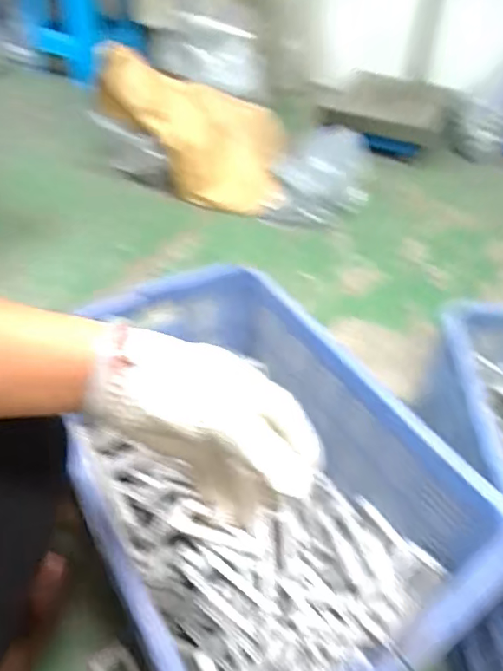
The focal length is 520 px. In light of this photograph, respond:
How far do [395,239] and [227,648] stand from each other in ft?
3.645

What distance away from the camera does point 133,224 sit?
142.5cm

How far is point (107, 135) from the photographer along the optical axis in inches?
59.78

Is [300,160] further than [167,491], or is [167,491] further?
[300,160]

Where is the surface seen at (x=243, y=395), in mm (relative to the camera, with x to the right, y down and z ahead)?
(-5, 38, 328)

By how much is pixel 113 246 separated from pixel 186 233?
0.199 meters

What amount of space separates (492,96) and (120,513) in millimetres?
1871

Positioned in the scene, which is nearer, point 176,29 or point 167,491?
point 167,491

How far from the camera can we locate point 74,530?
701 millimetres

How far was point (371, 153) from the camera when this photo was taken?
1.686 m

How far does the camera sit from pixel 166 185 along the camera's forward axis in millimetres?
1566

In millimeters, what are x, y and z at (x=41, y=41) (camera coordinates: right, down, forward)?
(-821, -1149, 2038)

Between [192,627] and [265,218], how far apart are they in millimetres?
1036

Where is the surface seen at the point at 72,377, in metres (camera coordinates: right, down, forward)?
(-0.100, 0.024, 0.292)

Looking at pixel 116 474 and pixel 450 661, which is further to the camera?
pixel 116 474

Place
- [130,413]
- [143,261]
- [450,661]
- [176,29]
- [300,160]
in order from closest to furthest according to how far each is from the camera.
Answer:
[130,413] → [450,661] → [143,261] → [300,160] → [176,29]

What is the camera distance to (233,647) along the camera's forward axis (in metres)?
0.588

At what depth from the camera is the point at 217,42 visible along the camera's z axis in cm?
188.4

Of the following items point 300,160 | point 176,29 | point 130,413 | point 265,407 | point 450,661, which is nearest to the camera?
point 130,413

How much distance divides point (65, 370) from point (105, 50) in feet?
4.474

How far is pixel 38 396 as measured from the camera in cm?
29.1

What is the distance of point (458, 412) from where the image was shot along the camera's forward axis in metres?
0.732

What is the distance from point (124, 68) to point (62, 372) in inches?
53.62
